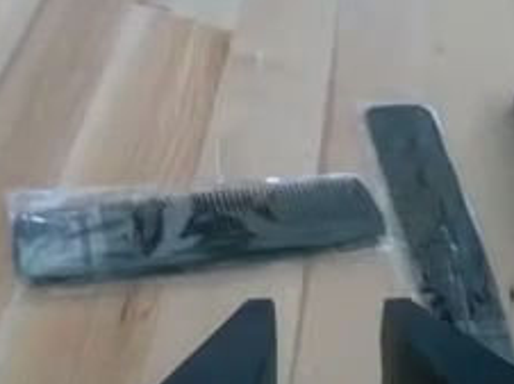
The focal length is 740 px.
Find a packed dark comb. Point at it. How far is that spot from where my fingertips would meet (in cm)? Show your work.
Where the fingertips would meet: pixel (339, 320), depth ≈ 11.0 cm
Packed dark comb: pixel (199, 223), depth ≈ 25.2 cm
Ahead = object depth − fingertip depth = 25.2 − 11.0 = 14.2 cm
Right of the fingertips ≈ -3.5 cm
Down from the fingertips ≈ -0.8 cm
Total distance = √(ahead² + right² + down²) = √(14.2² + (-3.5)² + (-0.8)²) = 14.6 cm
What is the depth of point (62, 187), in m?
0.249
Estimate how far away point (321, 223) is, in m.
0.264
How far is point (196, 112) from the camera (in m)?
0.283
